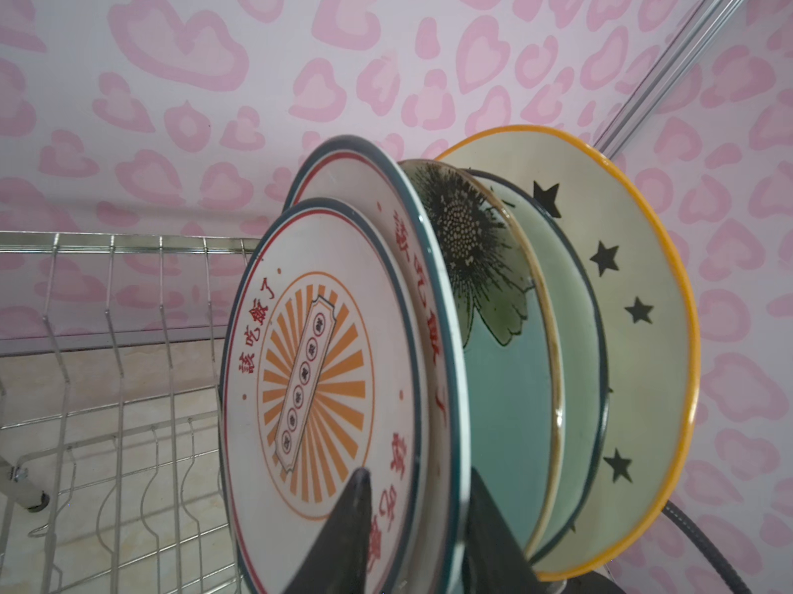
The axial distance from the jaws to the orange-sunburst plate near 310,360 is 6.3 centimetres.
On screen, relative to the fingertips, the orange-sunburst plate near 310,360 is higher.
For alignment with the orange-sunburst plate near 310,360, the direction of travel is left.
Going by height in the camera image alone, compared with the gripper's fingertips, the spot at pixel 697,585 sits lower.
